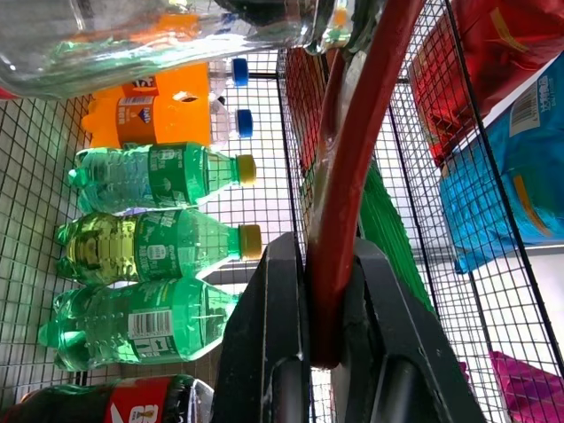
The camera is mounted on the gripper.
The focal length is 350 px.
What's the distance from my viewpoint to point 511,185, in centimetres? Depth: 24.8 centimetres.
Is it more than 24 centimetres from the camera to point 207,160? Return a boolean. true
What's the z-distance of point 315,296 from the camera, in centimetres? Its depth is about 7.0 centimetres.
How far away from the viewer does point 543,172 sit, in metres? Close to 0.228 metres.
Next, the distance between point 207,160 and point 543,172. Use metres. Around 0.255 metres, point to point.
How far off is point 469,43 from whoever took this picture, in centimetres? Point 469,43 sits about 29.3 centimetres away.
